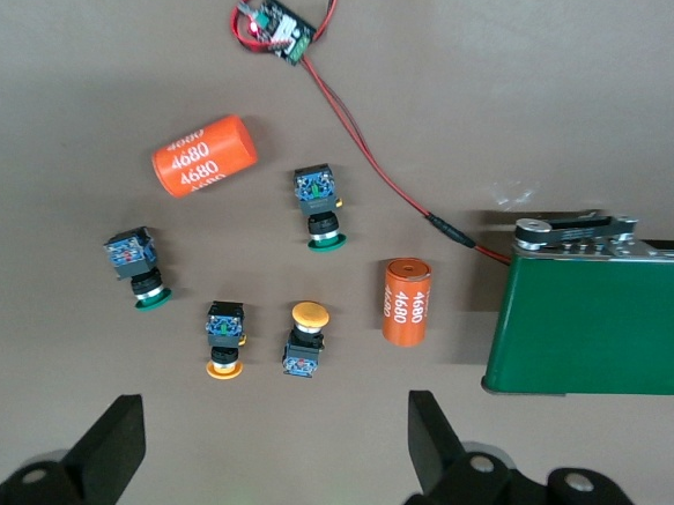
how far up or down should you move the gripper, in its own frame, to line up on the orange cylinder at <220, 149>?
up 0.113m

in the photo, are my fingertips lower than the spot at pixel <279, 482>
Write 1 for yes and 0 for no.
0

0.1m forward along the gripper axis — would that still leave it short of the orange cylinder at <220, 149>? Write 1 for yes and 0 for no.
1

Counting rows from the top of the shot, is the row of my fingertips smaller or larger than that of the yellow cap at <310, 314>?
larger

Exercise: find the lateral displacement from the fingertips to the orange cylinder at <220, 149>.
left 0.063m

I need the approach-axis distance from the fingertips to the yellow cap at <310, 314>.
0.296m

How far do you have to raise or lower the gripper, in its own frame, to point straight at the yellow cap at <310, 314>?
down 0.049m

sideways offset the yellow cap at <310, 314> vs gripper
right 0.012m

